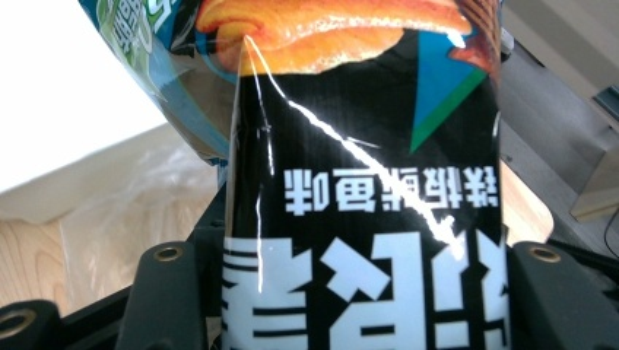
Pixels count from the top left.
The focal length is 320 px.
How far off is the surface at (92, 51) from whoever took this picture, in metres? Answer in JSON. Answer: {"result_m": 0.307}
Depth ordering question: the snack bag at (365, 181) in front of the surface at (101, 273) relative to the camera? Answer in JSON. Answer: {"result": true}
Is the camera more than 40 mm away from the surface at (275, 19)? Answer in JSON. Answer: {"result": true}
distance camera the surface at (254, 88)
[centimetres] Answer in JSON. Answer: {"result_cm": 6.2}
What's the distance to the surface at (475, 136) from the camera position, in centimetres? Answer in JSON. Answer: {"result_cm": 6.4}
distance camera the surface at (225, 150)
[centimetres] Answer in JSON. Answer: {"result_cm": 11.7}
